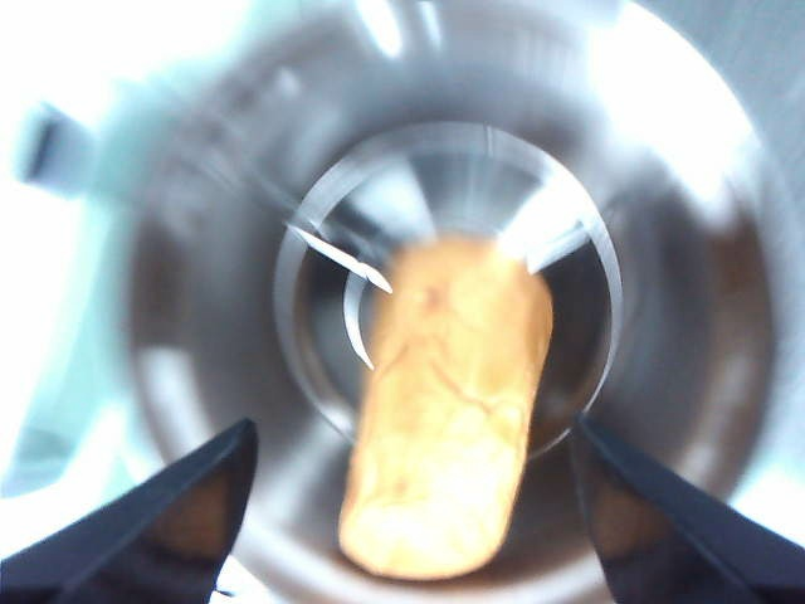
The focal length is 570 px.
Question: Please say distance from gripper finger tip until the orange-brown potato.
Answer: 2.0 cm

